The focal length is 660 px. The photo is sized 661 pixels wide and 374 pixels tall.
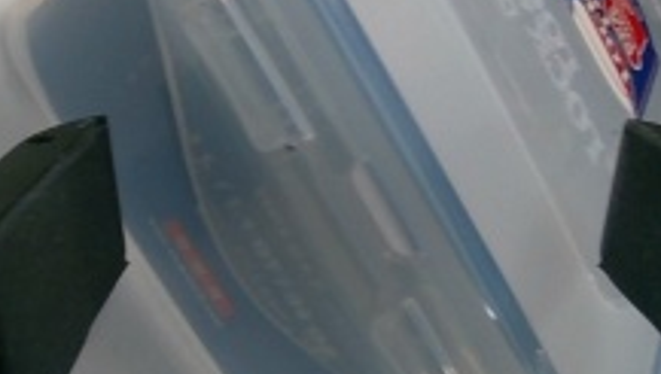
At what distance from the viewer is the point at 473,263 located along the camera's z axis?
0.079 meters

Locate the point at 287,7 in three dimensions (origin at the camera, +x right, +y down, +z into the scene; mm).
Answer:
(-5, -20, 73)

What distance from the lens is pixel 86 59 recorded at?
10.6 centimetres

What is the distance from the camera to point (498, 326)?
8.1cm

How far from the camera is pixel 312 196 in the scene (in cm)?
8.2

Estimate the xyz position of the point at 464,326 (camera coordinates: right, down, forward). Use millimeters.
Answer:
(16, 17, 82)

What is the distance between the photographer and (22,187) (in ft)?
0.243

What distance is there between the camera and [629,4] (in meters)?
0.158

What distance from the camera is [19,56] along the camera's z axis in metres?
0.117

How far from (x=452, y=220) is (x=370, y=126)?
0.58 inches

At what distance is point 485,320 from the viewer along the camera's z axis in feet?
0.265

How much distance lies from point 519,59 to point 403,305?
0.045 m

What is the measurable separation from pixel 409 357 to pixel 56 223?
47mm

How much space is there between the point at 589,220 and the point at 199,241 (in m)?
0.061

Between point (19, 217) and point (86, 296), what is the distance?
0.023 m

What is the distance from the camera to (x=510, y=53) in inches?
4.00

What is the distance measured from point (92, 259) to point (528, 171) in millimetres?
62

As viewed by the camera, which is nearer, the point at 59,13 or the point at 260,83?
the point at 260,83

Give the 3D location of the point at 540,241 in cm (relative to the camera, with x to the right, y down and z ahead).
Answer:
(3.0, 0.8, 9.4)

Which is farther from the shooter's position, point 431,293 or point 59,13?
point 59,13

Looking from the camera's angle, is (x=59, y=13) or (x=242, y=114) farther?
(x=59, y=13)
